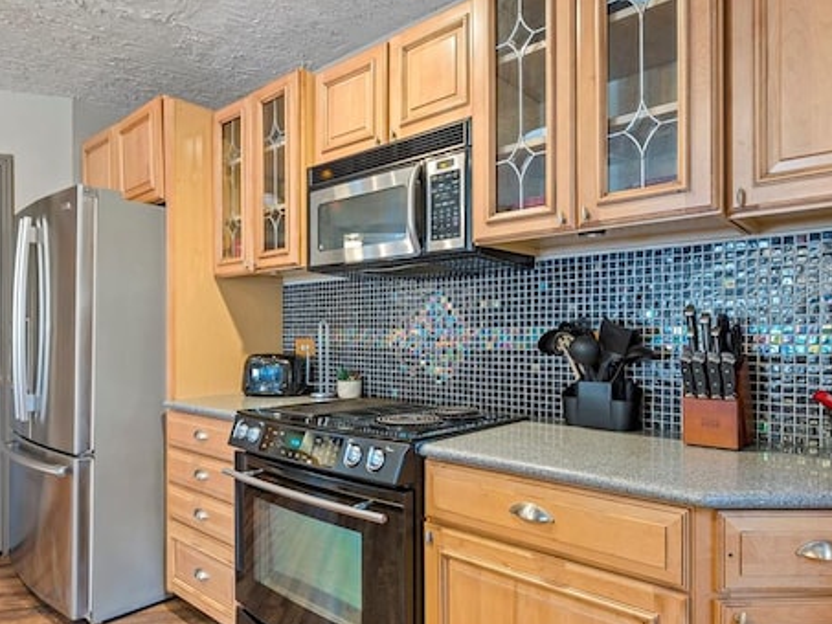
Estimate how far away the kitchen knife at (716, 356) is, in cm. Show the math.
Edge pixels: (711, 326), (716, 398)
Physical size parallel to the image plane: about 18.0 cm
Size in the image = sqrt((716 - 711)^2 + (398 - 326)^2) = 72 px
Focal length: about 600 px
Depth = focal length * physical size / size in the image = 600 * 18.0 / 72 = 150.0 cm
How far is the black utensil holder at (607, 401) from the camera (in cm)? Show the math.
Edge pixels: (562, 405), (642, 405)
Physical size parallel to the image plane: about 23.8 cm
Size in the image = 642 - 562 = 80 px
Depth = focal length * physical size / size in the image = 600 * 23.8 / 80 = 178.5 cm
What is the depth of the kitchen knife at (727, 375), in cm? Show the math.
Edge pixels: (728, 351), (728, 399)
Physical size parallel to the image plane: about 11.8 cm
Size in the image = 399 - 351 = 48 px
Depth = focal length * physical size / size in the image = 600 * 11.8 / 48 = 147.5 cm
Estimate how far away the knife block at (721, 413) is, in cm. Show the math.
Edge pixels: (740, 365), (740, 449)
Physical size parallel to the image plane: about 21.2 cm
Size in the image = 449 - 365 = 84 px
Depth = focal length * physical size / size in the image = 600 * 21.2 / 84 = 151.4 cm
